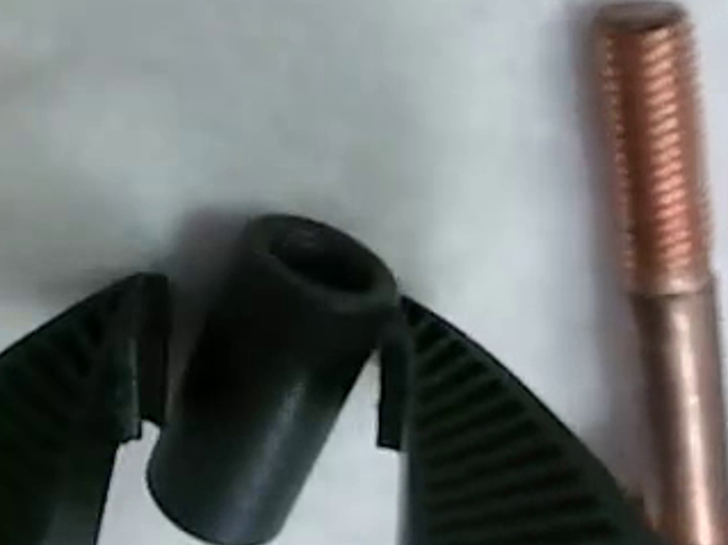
Q: 4 cm of clearance, enough for the gripped sleeve?
A: Yes B: No
A: A
Q: Measure longest side of the gripped sleeve.
A: 2.0 cm B: 4.2 cm
A: B
Q: what is distance of the copper bolt to the camera
A: 6.9 cm B: 11.2 cm C: 2.6 cm D: 4.2 cm
A: B
